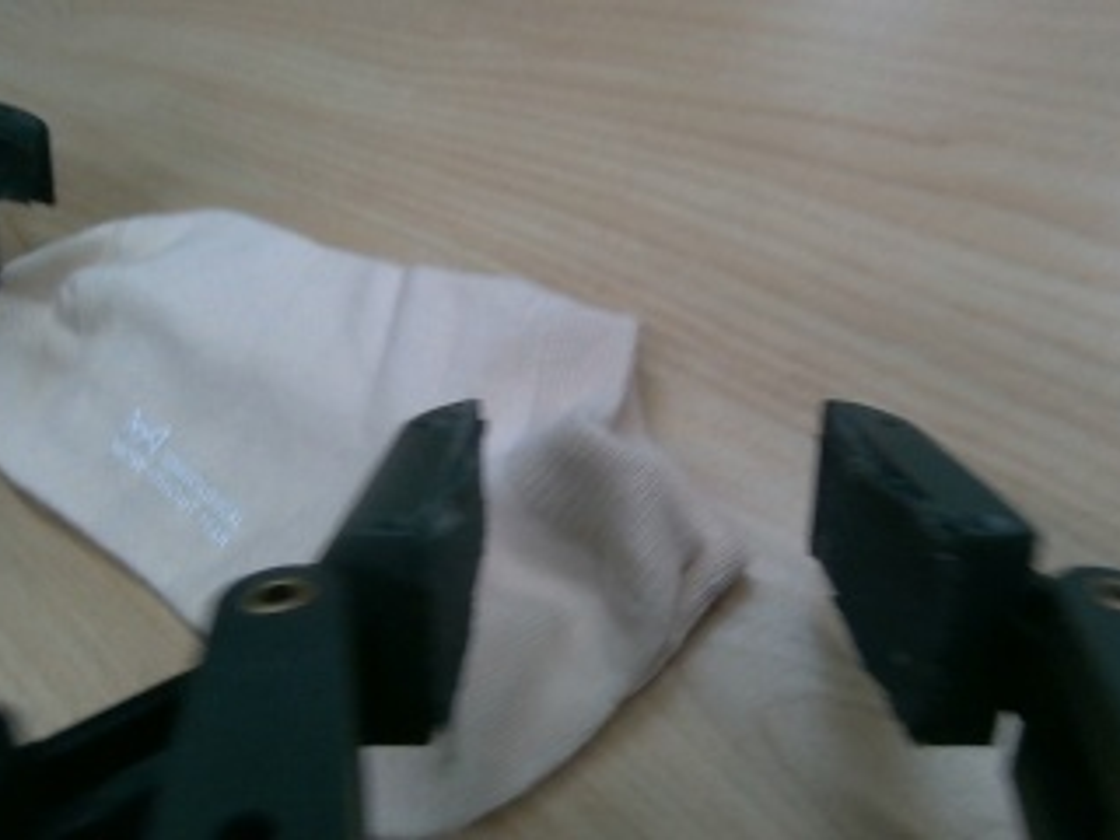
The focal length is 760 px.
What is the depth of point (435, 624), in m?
0.07
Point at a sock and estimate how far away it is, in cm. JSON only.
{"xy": [285, 421], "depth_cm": 15.4}
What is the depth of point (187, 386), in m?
0.17
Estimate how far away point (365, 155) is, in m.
0.22
